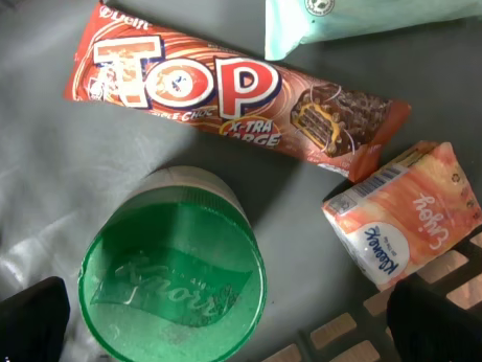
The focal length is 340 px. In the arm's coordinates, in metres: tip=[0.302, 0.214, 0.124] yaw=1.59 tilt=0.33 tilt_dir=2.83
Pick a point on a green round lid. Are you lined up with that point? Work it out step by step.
Green round lid: at (174, 272)
Going straight down, the gripper lands at: (216, 265)
Error right in the image ≈ -0.015 m
Error up in the image ≈ -0.002 m
Image right, in the arm's axes = (cos(yaw), sin(yaw)) = (cos(1.59), sin(1.59)) = (-0.019, 1.000)
Image up, in the arm's axes = (-sin(yaw), cos(yaw)) = (-1.000, -0.019)
Move = error right · image right + error up · image up = -0.015 · (-0.019, 1.000) + (-0.002) · (-1.000, -0.019) = (0.002, -0.015) m
Goal = tip + move = (0.302, 0.214) + (0.002, -0.015) = (0.304, 0.199) m
Distance to move = √(0.002² + (-0.015)²) = 0.015 m
Lined up (within 0.02 m)? 0.015 < 0.02, so yes
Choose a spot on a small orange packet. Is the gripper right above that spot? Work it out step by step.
Small orange packet: at (402, 218)
Going straight down, the gripper lands at: (216, 265)
Error right in the image ≈ 0.102 m
Error up in the image ≈ 0.001 m
Image right, in the arm's axes = (cos(yaw), sin(yaw)) = (cos(1.59), sin(1.59)) = (-0.019, 1.000)
Image up, in the arm's axes = (-sin(yaw), cos(yaw)) = (-1.000, -0.019)
Move = error right · image right + error up · image up = 0.102 · (-0.019, 1.000) + 0.001 · (-1.000, -0.019) = (-0.003, 0.102) m
Goal = tip + move = (0.302, 0.214) + (-0.003, 0.102) = (0.299, 0.316) m
Distance to move = √((-0.003)² + 0.102²) = 0.102 m
Lined up (within 0.02 m)? 0.102 ≥ 0.02, so no
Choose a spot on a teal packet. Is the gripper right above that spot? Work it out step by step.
Teal packet: at (313, 16)
Going straight down, the gripper lands at: (216, 265)
Error right in the image ≈ 0.052 m
Error up in the image ≈ 0.103 m
Image right, in the arm's axes = (cos(yaw), sin(yaw)) = (cos(1.59), sin(1.59)) = (-0.019, 1.000)
Image up, in the arm's axes = (-sin(yaw), cos(yaw)) = (-1.000, -0.019)
Move = error right · image right + error up · image up = 0.052 · (-0.019, 1.000) + 0.103 · (-1.000, -0.019) = (-0.104, 0.050) m
Goal = tip + move = (0.302, 0.214) + (-0.104, 0.050) = (0.198, 0.264) m
Distance to move = √((-0.104)² + 0.050²) = 0.115 m
Lined up (within 0.02 m)? 0.115 ≥ 0.02, so no
